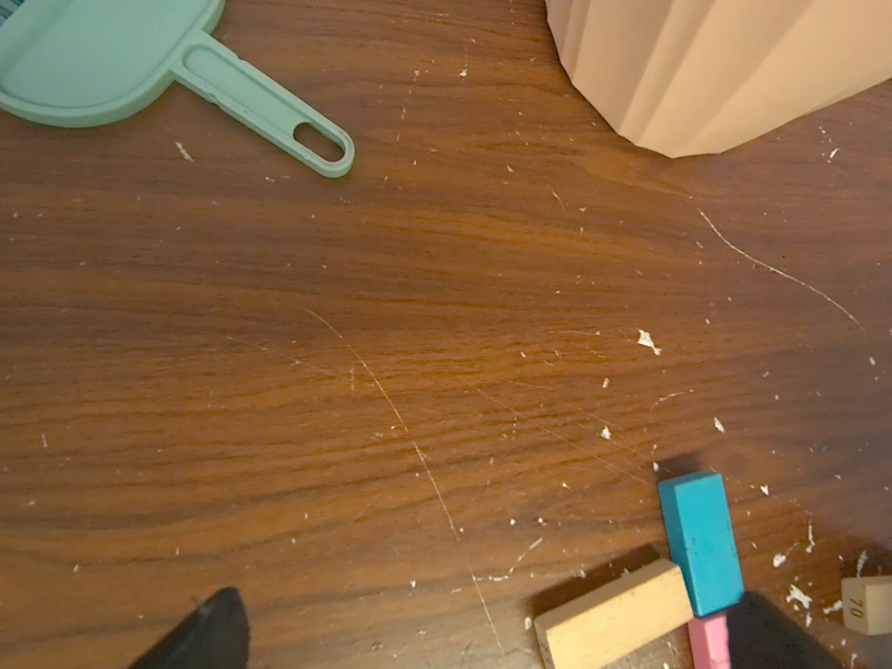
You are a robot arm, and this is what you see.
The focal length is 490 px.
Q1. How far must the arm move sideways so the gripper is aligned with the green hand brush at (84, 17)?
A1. Should be 16.2 centimetres left.

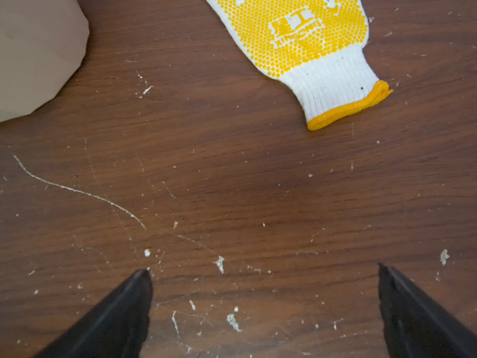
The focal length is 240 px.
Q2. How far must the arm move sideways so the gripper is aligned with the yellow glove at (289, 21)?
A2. Should be 2.9 centimetres right.

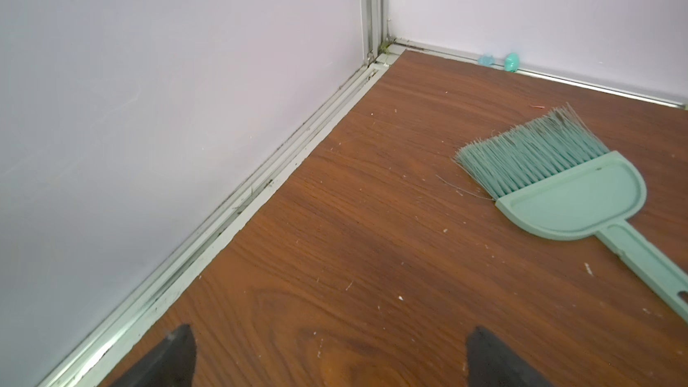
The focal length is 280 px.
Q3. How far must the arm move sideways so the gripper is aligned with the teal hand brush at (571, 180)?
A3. Should be 22.0 centimetres right.

